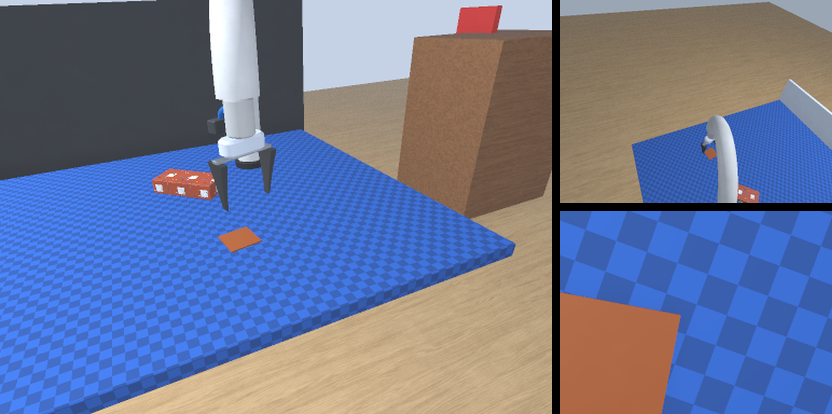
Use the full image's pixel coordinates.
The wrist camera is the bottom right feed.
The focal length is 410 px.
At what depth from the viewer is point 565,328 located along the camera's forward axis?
197 mm

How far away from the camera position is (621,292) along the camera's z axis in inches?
7.91

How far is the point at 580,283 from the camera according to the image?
19.8cm

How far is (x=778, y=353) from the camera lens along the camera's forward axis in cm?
21.2

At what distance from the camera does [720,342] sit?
8.21 inches

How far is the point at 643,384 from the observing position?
0.667 feet

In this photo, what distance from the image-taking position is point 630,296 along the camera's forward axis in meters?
0.201

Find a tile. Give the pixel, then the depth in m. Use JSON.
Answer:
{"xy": [602, 367], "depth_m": 0.200}

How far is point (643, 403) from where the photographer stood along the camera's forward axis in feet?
0.670
